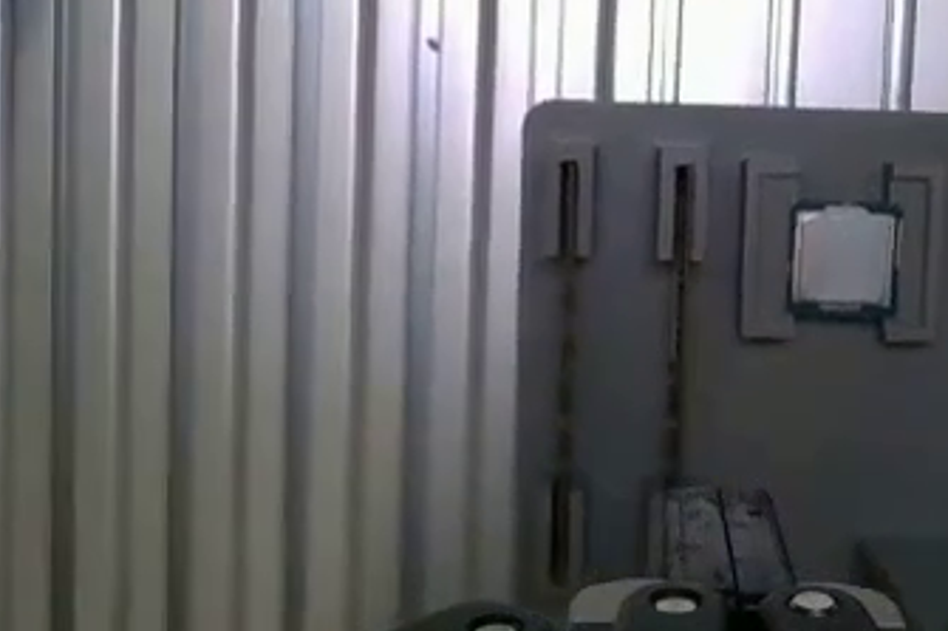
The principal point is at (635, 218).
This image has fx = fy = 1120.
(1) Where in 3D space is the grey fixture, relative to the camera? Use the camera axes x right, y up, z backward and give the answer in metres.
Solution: (0.066, -0.076, -0.376)
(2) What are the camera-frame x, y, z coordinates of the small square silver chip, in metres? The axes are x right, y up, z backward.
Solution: (0.065, -0.013, -0.360)
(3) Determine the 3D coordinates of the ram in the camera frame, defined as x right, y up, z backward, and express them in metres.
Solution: (0.014, -0.043, -0.369)
